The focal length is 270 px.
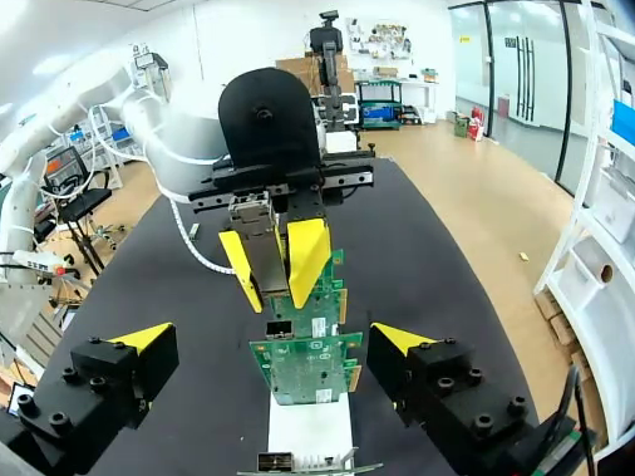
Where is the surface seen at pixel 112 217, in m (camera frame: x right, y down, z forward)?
(-2.242, -0.221, 2.281)

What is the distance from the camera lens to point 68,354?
0.251m

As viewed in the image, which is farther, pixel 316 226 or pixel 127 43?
pixel 127 43

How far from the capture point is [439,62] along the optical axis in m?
3.448

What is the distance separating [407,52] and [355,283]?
4515 mm

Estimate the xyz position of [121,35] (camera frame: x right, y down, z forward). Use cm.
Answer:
(-313.8, -346.6, 251.2)

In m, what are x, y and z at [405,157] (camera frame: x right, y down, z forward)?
(0.993, -0.872, 2.726)

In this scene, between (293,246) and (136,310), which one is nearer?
(293,246)

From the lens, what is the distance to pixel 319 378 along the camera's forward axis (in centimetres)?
17.4

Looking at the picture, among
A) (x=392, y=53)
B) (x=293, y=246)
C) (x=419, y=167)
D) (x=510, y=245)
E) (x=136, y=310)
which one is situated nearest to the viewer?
(x=293, y=246)

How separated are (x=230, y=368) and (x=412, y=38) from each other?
15.707 ft

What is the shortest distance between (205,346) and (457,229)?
1805mm

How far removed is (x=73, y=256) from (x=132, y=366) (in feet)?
9.188

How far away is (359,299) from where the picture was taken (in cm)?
34.6

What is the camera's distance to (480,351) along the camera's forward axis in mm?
257

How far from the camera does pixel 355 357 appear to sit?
0.281 meters

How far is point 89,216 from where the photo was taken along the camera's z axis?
68.21 inches

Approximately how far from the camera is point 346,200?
0.554m

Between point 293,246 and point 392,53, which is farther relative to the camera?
point 392,53

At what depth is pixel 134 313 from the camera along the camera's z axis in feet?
1.094

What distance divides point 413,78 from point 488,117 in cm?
139.2

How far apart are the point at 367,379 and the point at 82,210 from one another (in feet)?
6.805

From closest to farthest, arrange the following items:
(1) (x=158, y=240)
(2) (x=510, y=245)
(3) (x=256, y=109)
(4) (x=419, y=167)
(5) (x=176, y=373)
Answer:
(3) (x=256, y=109) < (5) (x=176, y=373) < (1) (x=158, y=240) < (2) (x=510, y=245) < (4) (x=419, y=167)
